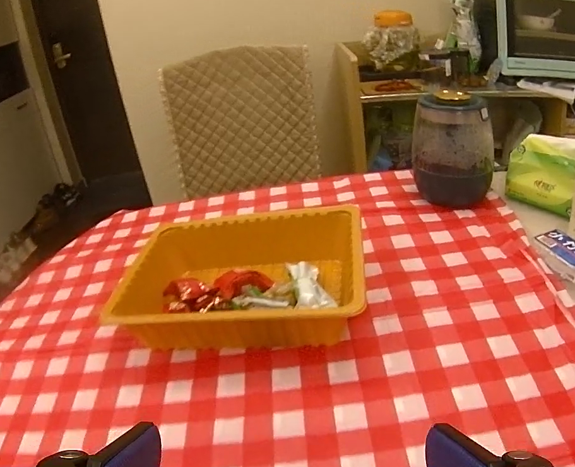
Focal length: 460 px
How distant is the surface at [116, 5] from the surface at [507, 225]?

approximately 140.4 cm

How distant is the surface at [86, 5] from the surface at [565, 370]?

approximately 338.5 cm

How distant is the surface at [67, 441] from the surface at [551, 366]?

approximately 49.2 cm

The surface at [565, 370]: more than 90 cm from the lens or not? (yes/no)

no

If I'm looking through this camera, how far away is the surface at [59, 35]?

approximately 288.4 cm

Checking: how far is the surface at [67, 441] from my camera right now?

approximately 40.6 cm

